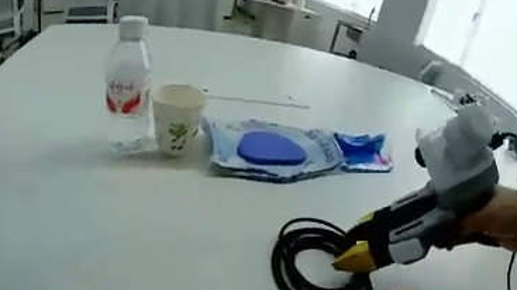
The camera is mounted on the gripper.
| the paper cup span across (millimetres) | 56 |
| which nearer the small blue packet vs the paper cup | paper cup |
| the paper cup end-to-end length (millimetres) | 99 |
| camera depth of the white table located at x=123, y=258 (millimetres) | 260 |
